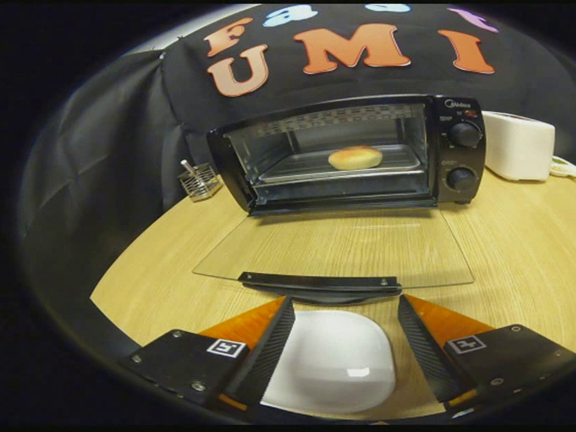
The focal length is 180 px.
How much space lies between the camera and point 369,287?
0.492ft

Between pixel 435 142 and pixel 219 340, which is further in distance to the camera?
pixel 435 142

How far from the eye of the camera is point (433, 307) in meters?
0.08

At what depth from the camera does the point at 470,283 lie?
109 millimetres

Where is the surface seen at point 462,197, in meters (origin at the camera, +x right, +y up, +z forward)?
(0.262, 0.046, 0.176)

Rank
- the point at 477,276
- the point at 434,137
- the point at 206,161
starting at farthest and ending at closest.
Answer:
the point at 206,161, the point at 434,137, the point at 477,276

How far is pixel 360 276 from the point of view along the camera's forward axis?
166 millimetres

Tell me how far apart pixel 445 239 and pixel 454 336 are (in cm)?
18.5

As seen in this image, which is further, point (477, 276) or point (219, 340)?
point (477, 276)

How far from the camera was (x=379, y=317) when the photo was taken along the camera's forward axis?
0.13m

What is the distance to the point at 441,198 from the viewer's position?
20.0cm

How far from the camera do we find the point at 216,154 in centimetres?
30.0

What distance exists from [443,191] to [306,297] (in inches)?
9.79

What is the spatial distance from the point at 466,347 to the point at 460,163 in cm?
23.7

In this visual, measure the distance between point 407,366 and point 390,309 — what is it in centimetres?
6.5

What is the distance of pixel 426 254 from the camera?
169mm

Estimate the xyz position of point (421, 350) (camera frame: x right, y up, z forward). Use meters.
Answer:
(0.071, -0.075, 0.056)

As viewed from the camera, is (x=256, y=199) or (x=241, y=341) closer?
(x=241, y=341)

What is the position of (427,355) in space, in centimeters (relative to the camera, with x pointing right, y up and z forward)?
(6.8, -7.2, 4.8)

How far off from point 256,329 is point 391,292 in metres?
0.13

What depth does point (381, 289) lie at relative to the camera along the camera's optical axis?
0.474ft

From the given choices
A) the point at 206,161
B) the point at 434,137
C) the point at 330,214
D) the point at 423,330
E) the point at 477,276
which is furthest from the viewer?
the point at 206,161

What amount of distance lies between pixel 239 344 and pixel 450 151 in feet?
0.96
